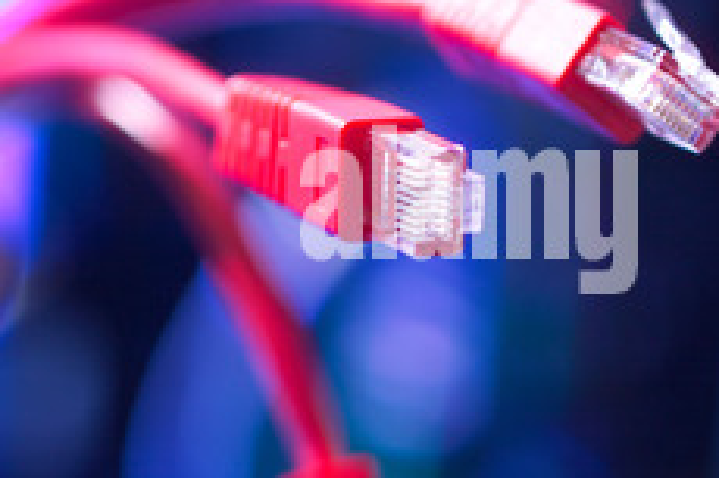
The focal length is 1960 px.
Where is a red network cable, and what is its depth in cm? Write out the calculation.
Pixel: (229, 263)
Endpoints: (123, 79), (339, 457)
Apparent size = √((339 − 123)² + (457 − 79)²) = 435 px
Actual size ≈ 4.6 cm
Depth = focal length × actual size ÷ apparent size = 1960 × 4.6 ÷ 435 = 20.7 cm
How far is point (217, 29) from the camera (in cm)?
22.4
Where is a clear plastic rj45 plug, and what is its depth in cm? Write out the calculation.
Pixel: (661, 82)
Endpoints: (604, 32), (717, 132)
Apparent size = √((717 − 604)² + (132 − 32)²) = 151 px
Actual size ≈ 1.4 cm
Depth = focal length × actual size ÷ apparent size = 1960 × 1.4 ÷ 151 = 18.2 cm
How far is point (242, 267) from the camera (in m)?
0.207
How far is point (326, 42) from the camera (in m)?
0.226
